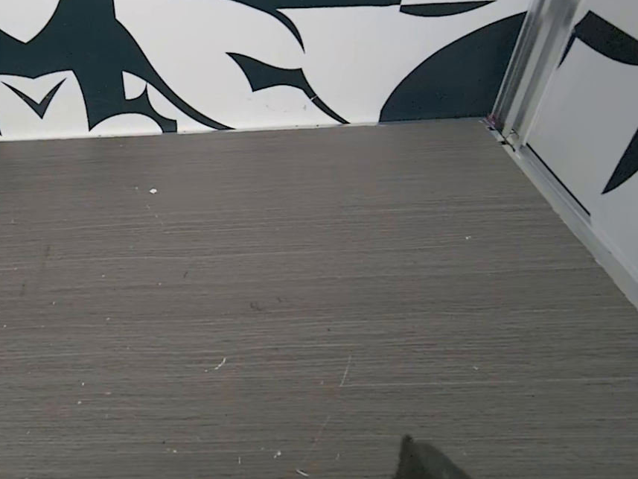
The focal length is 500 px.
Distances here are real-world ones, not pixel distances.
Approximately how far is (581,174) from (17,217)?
61.2 centimetres

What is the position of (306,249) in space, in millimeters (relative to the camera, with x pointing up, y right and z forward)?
(-9, -17, 495)

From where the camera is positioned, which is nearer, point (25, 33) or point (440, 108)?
point (25, 33)

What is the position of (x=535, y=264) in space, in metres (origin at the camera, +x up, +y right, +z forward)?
(-0.016, 0.176, 0.524)

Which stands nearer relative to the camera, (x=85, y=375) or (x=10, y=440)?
(x=10, y=440)

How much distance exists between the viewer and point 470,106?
0.721 m

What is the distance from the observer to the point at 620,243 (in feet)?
2.012

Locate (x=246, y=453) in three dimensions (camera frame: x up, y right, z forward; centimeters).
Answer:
(-13.4, -5.3, 35.4)

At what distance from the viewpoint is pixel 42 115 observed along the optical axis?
57.9 cm

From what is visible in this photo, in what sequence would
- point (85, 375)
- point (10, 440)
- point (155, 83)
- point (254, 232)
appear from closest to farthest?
point (10, 440), point (85, 375), point (254, 232), point (155, 83)

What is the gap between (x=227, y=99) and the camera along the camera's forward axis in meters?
0.631

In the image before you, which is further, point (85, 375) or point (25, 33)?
point (25, 33)

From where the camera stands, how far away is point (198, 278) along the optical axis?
0.450m

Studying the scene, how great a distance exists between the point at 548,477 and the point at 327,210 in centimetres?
25.8

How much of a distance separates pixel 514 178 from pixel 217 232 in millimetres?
323

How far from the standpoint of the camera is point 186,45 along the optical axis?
1.884 ft

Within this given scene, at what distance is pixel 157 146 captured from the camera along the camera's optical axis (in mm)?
584

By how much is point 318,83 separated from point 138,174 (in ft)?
0.841

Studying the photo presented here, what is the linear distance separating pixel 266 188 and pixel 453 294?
199mm

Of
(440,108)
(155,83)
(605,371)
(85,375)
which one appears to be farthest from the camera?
(440,108)

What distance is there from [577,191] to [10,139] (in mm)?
688

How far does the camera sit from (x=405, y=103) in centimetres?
69.7

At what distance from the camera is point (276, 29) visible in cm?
59.0
